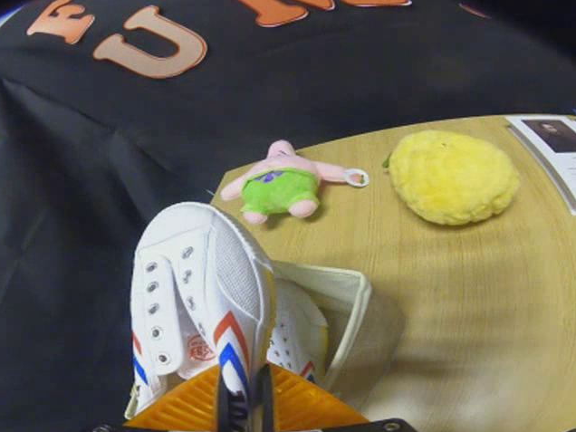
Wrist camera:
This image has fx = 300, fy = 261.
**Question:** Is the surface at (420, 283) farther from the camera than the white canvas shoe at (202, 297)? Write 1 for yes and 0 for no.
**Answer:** 1

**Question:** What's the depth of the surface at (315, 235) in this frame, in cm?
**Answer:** 47.6 cm

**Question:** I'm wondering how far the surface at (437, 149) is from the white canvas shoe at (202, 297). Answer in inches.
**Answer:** 12.8 in

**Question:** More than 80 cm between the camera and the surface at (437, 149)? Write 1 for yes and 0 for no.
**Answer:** 0

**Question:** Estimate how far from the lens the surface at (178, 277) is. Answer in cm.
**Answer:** 13.7 cm

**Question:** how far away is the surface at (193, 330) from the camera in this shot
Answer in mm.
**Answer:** 129 mm

